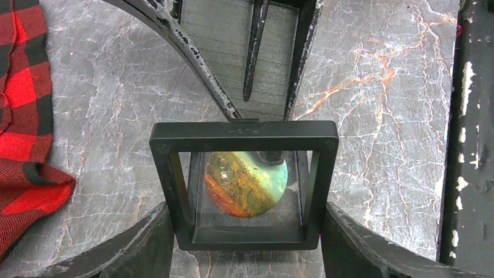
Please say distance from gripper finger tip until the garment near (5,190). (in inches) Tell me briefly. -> The fingertips are 6.2 inches from the garment near (5,190).
